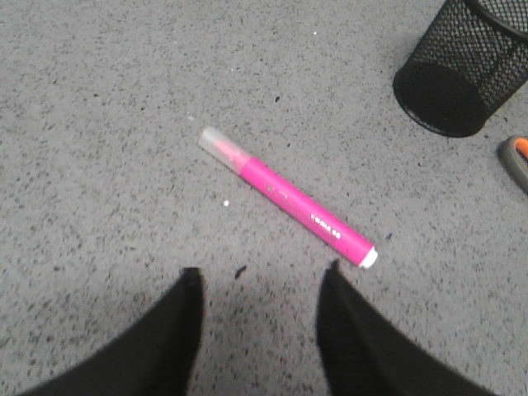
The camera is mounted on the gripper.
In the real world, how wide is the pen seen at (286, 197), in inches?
0.6 inches
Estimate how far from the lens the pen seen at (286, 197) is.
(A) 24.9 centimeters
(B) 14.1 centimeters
A
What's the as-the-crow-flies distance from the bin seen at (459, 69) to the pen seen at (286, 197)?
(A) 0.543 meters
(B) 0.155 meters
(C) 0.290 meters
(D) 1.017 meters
B
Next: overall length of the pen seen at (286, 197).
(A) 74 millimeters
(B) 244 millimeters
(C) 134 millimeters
C
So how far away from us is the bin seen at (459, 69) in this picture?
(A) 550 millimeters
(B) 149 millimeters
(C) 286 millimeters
C
